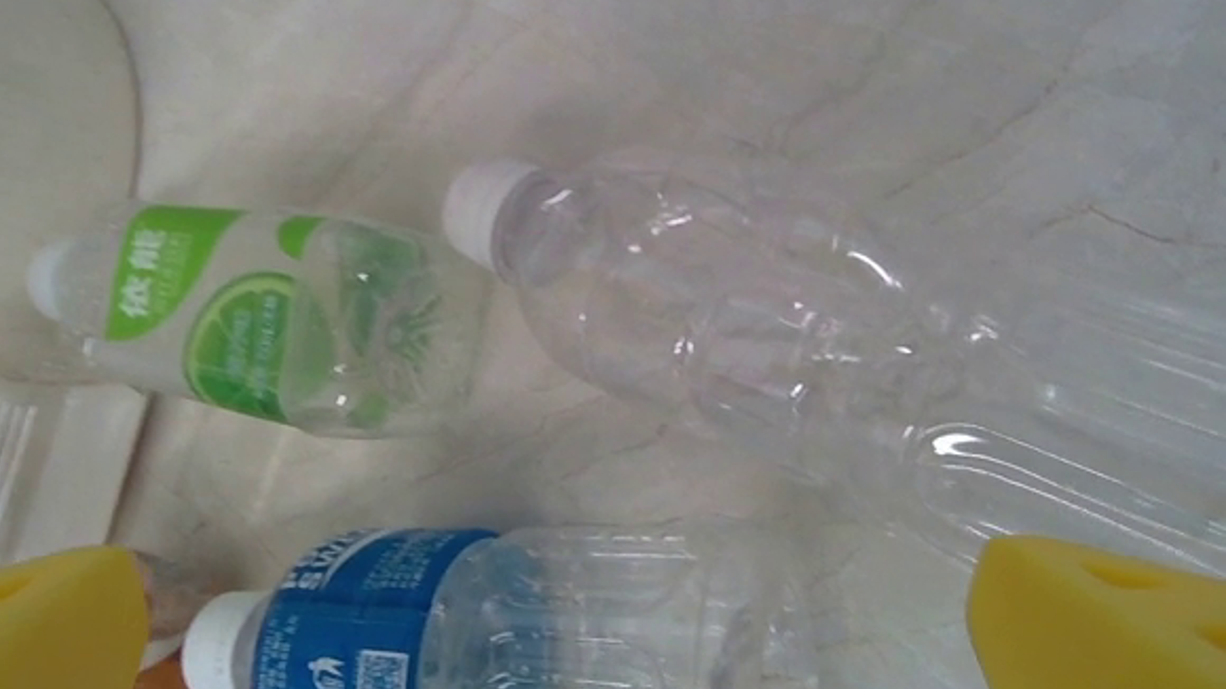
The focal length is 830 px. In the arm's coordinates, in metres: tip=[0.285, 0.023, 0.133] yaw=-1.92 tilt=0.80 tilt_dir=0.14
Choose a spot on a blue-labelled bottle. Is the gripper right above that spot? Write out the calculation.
Blue-labelled bottle: at (444, 652)
Spot straight below the gripper: (776, 517)
Offset right in the picture ~ -0.062 m
Offset up in the picture ~ -0.026 m
Picture right, in the arm's axes = (cos(yaw), sin(yaw)) = (cos(-1.92), sin(-1.92)) = (-0.342, -0.940)
Picture up, in the arm's axes = (-sin(yaw), cos(yaw)) = (0.940, -0.342)
Move = offset right * picture right + offset up * picture up = -0.062 * (-0.342, -0.940) + (-0.026) * (0.940, -0.342) = (-0.003, 0.067) m
Goal = tip + move = (0.285, 0.023) + (-0.003, 0.067) = (0.282, 0.090) m
Length of the move = sqrt((-0.003)**2 + 0.067**2) = 0.067 m
Lined up (within 0.02 m)? 0.067 >= 0.02, so no
